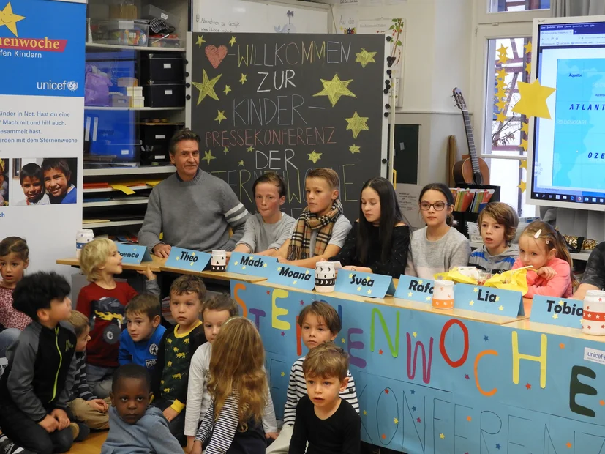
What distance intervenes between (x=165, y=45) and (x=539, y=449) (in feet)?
12.5

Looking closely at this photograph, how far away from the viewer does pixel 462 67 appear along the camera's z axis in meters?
6.46

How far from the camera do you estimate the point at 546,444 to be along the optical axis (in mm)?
2516

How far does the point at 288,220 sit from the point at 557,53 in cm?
185

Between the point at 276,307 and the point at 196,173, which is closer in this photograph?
the point at 276,307

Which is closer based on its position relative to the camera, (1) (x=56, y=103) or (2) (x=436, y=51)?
(1) (x=56, y=103)

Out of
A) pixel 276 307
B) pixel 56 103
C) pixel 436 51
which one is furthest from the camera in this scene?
pixel 436 51

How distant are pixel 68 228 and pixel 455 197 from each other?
2776 millimetres

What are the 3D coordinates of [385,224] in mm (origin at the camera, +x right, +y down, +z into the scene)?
(366, -11, 3482)

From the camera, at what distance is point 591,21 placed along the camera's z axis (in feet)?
14.4

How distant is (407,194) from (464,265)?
2.95 metres

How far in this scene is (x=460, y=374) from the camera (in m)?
2.72

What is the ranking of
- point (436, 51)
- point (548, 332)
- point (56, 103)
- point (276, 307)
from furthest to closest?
point (436, 51)
point (56, 103)
point (276, 307)
point (548, 332)

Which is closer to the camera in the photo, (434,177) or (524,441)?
(524,441)

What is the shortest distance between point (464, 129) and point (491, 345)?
13.6ft

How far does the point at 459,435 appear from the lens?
2730 millimetres

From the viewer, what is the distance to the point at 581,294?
121 inches

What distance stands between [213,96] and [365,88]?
1006 mm

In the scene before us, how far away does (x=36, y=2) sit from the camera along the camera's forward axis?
3.99m

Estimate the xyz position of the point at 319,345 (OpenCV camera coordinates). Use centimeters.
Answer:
(6, 41, 276)

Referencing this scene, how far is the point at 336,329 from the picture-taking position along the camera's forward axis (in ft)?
9.64

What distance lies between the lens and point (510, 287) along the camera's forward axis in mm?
2916

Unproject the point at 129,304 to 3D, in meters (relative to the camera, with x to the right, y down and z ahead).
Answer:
(-0.74, 0.33, 3.39)
